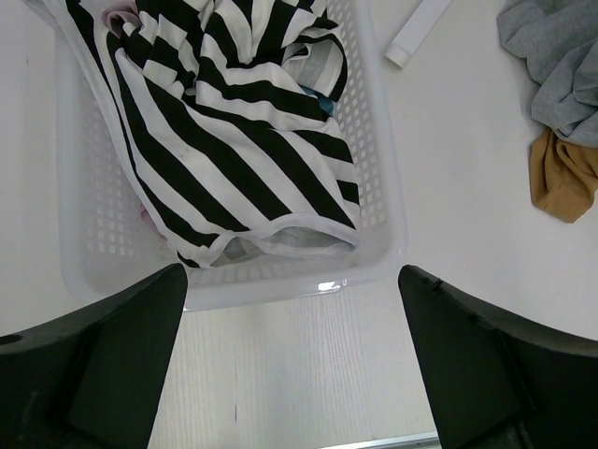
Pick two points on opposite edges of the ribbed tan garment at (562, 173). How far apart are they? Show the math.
True span ≈ 8.5 cm
Endpoints: (547, 211), (574, 144)
Span in pixels = √((574 − 547)² + (211 − 144)²) = 72 px
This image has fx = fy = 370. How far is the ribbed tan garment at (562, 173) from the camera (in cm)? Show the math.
Distance from the camera = focal length × true span / span in pixels = 370 × 8.5 / 72 = 43.7 cm
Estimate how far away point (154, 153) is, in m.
0.283
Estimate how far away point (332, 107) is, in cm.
36.7
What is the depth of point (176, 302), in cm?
13.8
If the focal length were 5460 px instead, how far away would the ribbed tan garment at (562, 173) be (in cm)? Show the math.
Distance from the camera = focal length × true span / span in pixels = 5460 × 8.5 / 72 = 644.6 cm
